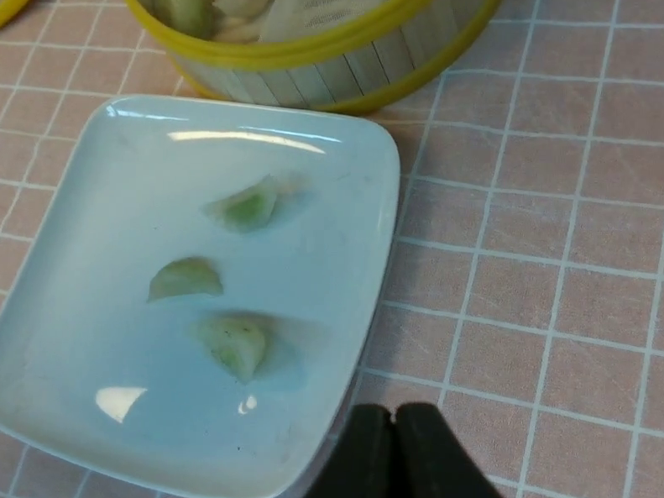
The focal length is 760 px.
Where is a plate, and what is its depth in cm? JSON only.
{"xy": [99, 383], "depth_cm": 45.7}
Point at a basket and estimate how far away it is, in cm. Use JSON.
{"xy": [341, 70], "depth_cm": 44.5}
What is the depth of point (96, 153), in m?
0.517
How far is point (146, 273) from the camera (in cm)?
47.8
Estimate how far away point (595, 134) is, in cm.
42.8
